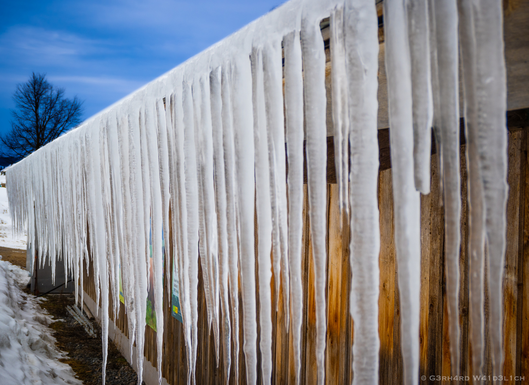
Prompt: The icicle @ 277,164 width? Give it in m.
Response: Approx. 0.06 meters.

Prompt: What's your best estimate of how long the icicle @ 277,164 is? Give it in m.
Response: Approx. 1.15 meters.

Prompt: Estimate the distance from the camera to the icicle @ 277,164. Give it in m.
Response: Approx. 1.42 meters.

